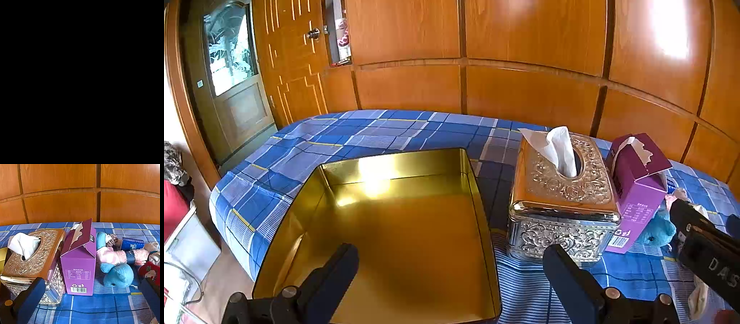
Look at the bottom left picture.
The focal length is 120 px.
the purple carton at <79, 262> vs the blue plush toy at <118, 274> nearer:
the purple carton
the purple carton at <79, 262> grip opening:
6 cm
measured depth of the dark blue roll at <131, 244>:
35 cm
